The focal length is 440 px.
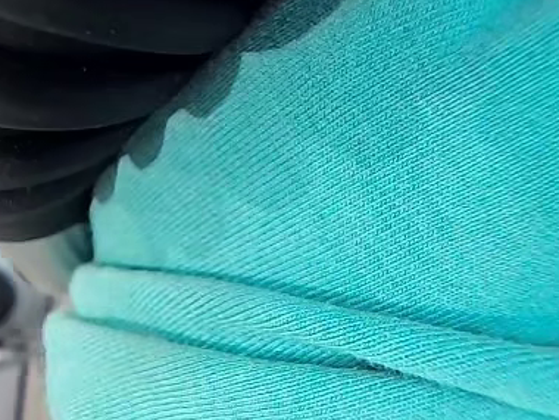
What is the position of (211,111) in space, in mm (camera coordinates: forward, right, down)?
(65, -10, -15)

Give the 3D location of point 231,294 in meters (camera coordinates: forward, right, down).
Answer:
(0.067, -0.007, 0.012)

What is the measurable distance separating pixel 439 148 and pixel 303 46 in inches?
0.98

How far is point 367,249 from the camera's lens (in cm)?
6.3

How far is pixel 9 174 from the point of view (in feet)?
0.236

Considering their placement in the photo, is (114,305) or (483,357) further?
(114,305)

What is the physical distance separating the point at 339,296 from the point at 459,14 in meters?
0.043

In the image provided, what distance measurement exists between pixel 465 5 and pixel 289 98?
2.8 centimetres

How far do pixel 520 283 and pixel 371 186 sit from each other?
0.079ft

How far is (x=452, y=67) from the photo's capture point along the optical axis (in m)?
0.064

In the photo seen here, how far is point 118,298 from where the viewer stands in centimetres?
8.7

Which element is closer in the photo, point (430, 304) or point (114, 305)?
point (430, 304)

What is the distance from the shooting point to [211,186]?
66 millimetres

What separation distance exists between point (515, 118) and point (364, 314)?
37 millimetres

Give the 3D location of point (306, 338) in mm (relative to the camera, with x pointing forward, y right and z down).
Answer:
(68, 4, 19)

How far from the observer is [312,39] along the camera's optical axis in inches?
2.44

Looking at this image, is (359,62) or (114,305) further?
(114,305)

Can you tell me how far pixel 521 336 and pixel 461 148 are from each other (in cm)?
2.7

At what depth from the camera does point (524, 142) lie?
0.066m

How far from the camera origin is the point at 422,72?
6.4cm

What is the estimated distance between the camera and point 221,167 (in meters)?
0.065
